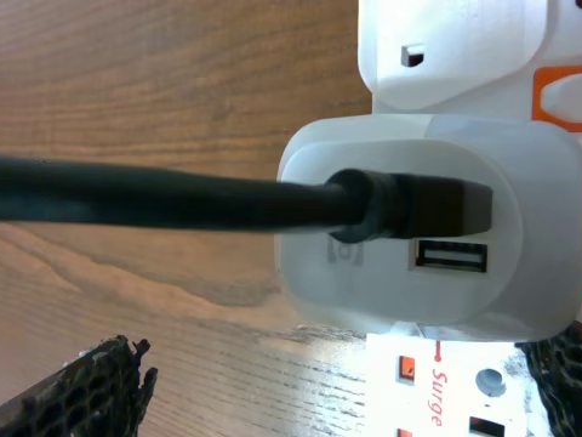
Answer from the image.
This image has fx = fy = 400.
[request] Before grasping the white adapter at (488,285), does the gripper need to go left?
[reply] No
